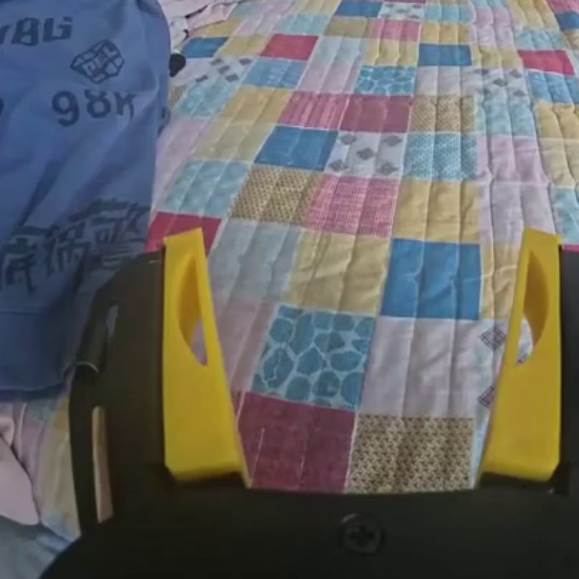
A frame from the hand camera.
1. What's the camera's distance to the spot at pixel (43, 252)? Use cm. Number only.
31.5
2. How far into the scene is the spot at pixel (495, 16), counting from the camera? Use cm. Number only.
47.1
3. The spot at pixel (471, 333) or the spot at pixel (65, 266): which one is farther away from the camera?
spot at pixel (65, 266)
